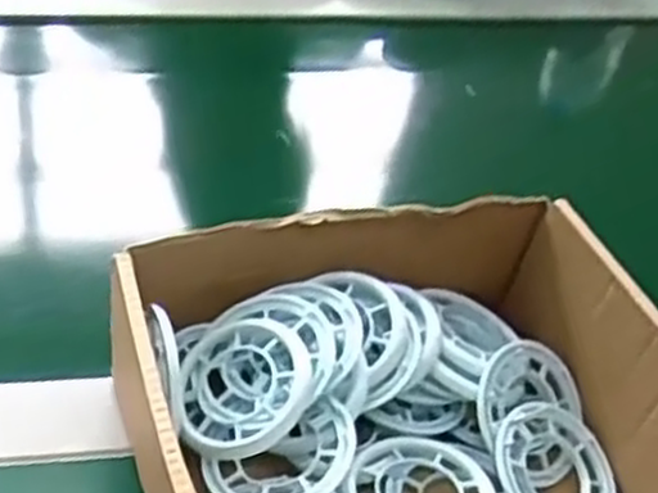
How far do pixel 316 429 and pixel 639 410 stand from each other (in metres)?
0.125

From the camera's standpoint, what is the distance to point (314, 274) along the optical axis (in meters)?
0.409

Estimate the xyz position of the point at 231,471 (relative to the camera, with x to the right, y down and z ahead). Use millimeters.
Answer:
(-36, 85, 359)

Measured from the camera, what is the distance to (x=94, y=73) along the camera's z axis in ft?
3.908

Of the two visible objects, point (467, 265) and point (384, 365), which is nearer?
point (384, 365)

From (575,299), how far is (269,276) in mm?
126

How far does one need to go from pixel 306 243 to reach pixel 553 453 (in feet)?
0.430

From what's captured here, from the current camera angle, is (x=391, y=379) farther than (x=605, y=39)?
No

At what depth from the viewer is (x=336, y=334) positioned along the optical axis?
377 millimetres

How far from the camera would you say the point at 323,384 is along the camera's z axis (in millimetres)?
363

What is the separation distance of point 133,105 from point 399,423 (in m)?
0.889

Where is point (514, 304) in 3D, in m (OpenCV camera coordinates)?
(0.082, 0.028, 0.457)

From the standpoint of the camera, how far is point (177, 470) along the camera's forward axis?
28.9 cm

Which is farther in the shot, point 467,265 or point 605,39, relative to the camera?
point 605,39

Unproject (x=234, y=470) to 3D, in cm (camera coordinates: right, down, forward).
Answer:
(-3.5, 8.4, 35.9)

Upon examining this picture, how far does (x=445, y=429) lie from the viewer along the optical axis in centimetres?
40.7

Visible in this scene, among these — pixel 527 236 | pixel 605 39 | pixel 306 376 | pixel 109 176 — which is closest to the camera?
pixel 306 376

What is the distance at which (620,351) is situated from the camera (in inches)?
15.71

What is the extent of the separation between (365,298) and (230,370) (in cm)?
6.4

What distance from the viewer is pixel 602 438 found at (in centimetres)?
41.0

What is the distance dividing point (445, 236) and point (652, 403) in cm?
10.6

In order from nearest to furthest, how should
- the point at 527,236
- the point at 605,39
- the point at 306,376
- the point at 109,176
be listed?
the point at 306,376
the point at 527,236
the point at 605,39
the point at 109,176

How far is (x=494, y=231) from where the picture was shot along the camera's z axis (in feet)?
1.435
